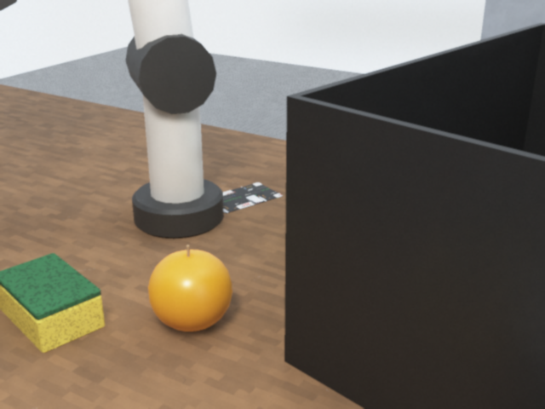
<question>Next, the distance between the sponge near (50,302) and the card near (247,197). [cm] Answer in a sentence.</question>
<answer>The 3D distance between the sponge near (50,302) and the card near (247,197) comes to 33.6 centimeters.</answer>
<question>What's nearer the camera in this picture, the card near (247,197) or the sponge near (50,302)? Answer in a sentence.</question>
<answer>From the camera's viewpoint, the closer of the card near (247,197) and the sponge near (50,302) is the sponge.</answer>
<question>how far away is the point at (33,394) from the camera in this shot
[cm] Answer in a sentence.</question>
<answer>Judging by eye, the point at (33,394) is 50.7 centimeters from the camera.</answer>
